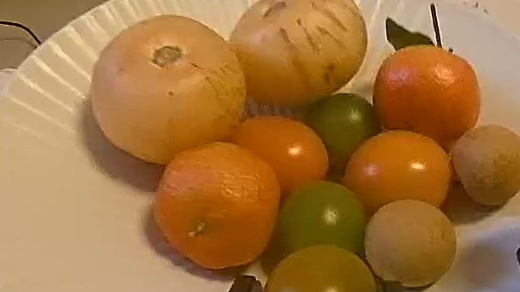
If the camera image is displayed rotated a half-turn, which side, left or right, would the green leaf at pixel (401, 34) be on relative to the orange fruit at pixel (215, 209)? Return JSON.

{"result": "left"}

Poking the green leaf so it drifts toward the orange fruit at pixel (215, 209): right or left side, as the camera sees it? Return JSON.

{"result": "right"}

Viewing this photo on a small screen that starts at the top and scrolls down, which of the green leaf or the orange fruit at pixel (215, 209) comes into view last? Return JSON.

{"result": "the orange fruit"}

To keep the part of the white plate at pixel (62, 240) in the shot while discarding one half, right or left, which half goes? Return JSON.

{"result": "right"}

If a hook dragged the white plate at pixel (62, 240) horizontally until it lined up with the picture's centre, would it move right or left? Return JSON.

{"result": "right"}

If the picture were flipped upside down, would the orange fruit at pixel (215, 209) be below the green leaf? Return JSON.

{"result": "no"}

